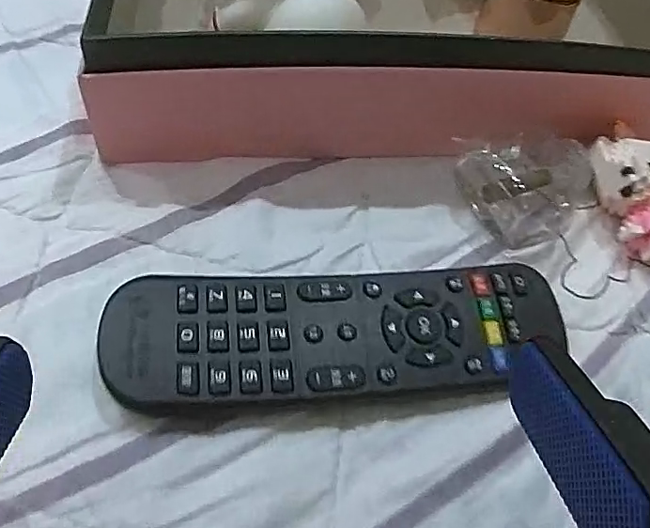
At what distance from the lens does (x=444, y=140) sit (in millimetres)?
219

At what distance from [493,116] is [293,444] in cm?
13.9

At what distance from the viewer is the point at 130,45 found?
167 mm

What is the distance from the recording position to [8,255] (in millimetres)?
180

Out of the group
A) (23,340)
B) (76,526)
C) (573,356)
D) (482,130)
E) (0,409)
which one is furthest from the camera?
(482,130)

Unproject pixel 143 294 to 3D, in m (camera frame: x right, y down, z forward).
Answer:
(-0.054, 0.010, 0.169)

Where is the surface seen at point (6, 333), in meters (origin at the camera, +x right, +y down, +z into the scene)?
(-0.102, 0.026, 0.167)

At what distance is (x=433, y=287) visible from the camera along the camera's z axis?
0.19 metres

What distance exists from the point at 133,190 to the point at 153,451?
0.10 metres

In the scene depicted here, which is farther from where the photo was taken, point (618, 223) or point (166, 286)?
point (618, 223)

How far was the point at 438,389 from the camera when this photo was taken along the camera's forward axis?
0.560ft

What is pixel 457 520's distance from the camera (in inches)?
6.22

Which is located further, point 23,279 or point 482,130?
point 482,130

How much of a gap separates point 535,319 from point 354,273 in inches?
2.53

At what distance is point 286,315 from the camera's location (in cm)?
17.4

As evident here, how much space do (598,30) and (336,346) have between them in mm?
249

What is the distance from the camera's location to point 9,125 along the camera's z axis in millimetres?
209

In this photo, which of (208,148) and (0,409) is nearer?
(0,409)

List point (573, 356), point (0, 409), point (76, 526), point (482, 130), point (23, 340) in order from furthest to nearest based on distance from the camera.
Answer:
point (482, 130) → point (573, 356) → point (23, 340) → point (76, 526) → point (0, 409)

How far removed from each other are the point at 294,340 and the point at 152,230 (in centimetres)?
6.6

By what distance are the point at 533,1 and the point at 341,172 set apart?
120 mm

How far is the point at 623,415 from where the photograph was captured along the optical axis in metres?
0.09

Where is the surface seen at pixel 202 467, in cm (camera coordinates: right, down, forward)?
(-3.4, 6.0, 15.8)
